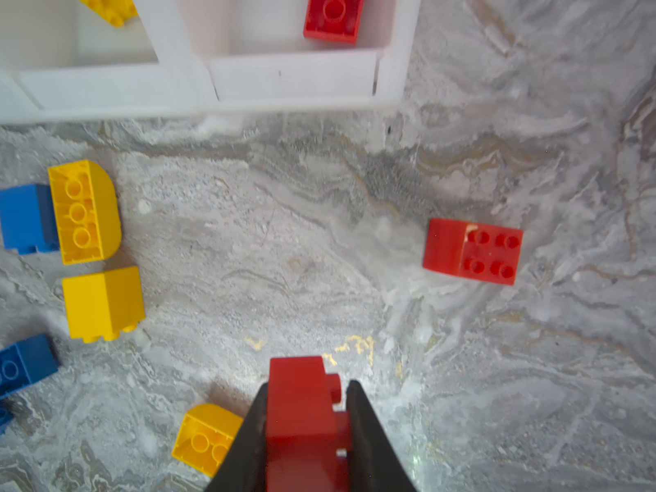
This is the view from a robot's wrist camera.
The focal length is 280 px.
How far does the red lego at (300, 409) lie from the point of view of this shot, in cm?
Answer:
7.8 centimeters
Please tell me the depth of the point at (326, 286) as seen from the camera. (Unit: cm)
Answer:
19.7 centimeters
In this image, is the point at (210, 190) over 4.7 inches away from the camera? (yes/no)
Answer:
yes
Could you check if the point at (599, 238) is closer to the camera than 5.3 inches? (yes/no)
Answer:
no
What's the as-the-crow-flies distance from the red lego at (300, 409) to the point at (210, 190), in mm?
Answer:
163 millimeters
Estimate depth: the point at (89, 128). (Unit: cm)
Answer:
19.7 centimeters
